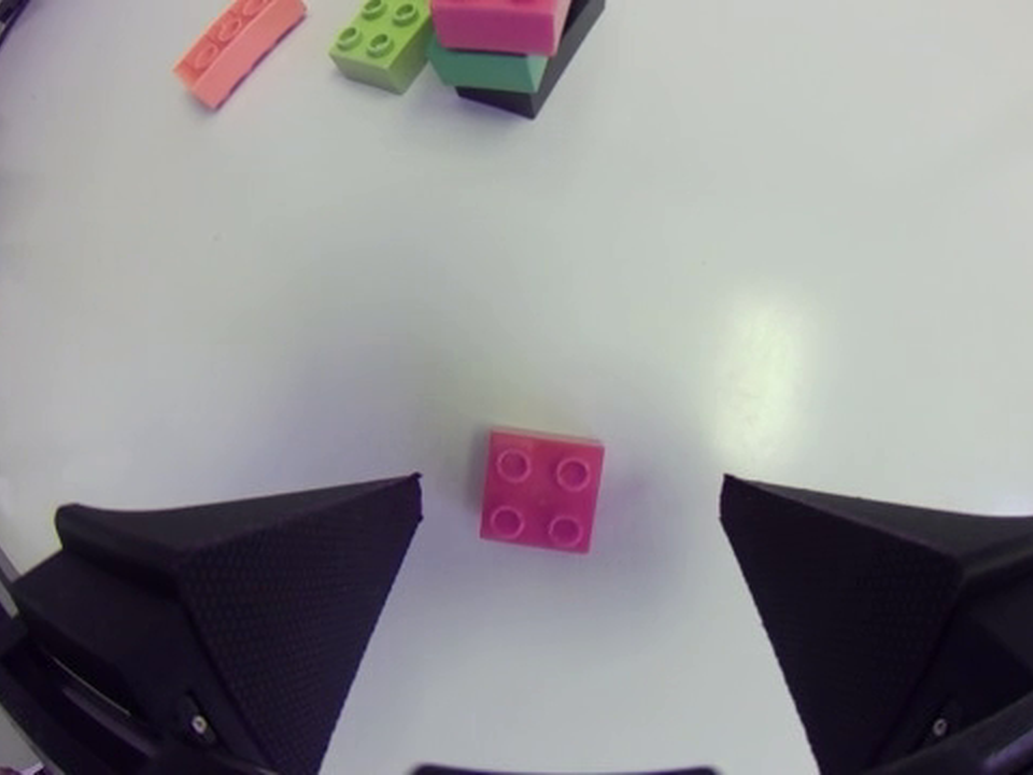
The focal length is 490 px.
Confirm or deny: the red two-by-two brick seen at x=543, y=494 is wider than 2cm. Reply YES or NO.
Answer:
YES.
Looking at this photo, what's the depth of the red two-by-two brick seen at x=543, y=494, in cm? Answer in a sentence.
Answer:
The red two-by-two brick seen at x=543, y=494 has a depth from the camera of 12.8cm.
